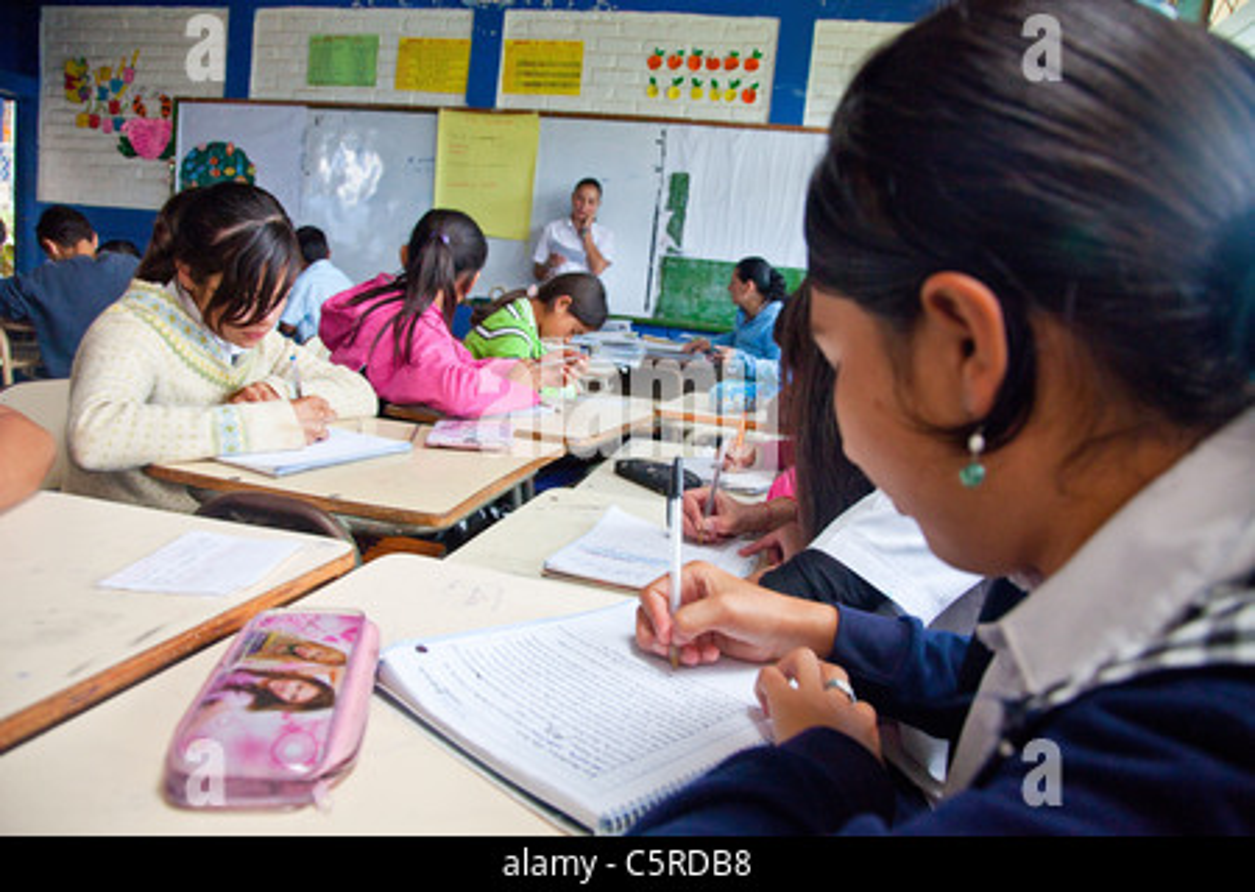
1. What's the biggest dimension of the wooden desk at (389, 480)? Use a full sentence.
The longest visible dimension of the wooden desk at (389, 480) is 49.0 cm.
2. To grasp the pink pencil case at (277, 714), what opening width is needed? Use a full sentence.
In reality, the pink pencil case at (277, 714) is 9.4 cm wide.
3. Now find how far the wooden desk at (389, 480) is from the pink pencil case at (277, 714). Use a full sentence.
Taking depth into account, the pink pencil case at (277, 714) and the wooden desk at (389, 480) are 63.2 cm apart.
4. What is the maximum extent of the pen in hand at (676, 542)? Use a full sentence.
The estimate for the length of the pen in hand at (676, 542) is 15.6 cm.
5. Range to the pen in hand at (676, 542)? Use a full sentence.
Seen from the camera, the pen in hand at (676, 542) lies at a depth of 66.9 cm.
